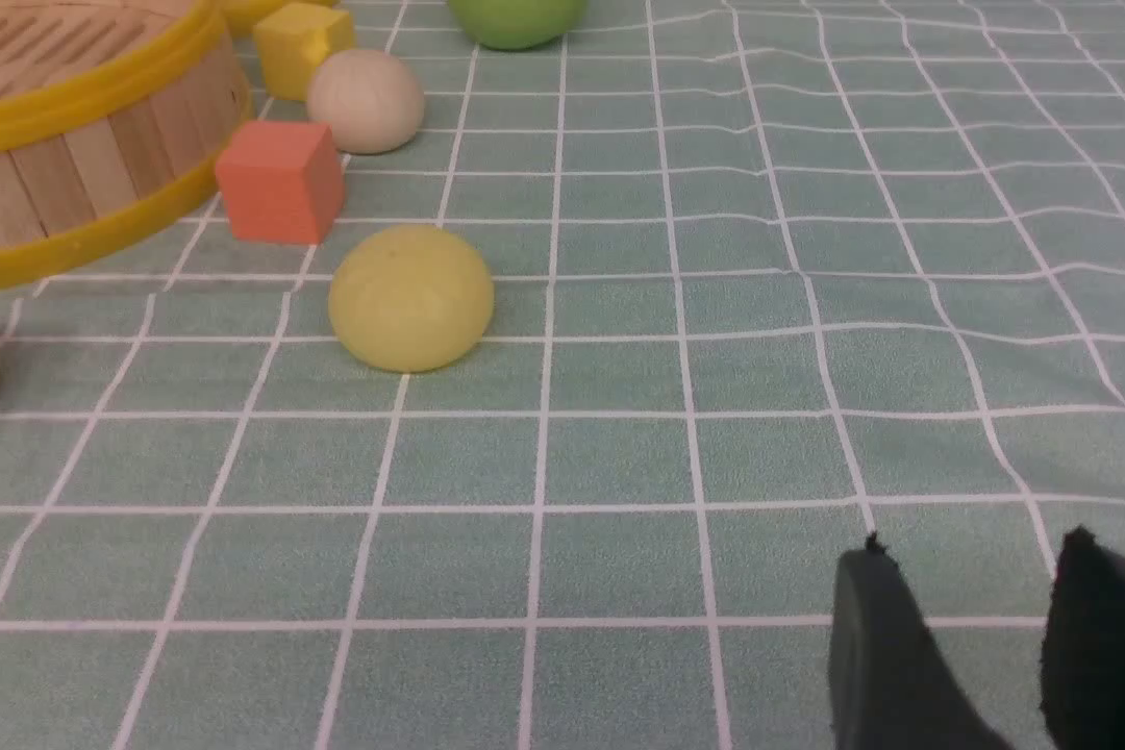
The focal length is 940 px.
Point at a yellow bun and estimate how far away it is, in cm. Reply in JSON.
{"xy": [410, 297], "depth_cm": 30.3}
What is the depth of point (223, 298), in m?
0.357
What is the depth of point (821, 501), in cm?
27.4
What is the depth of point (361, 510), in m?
0.276
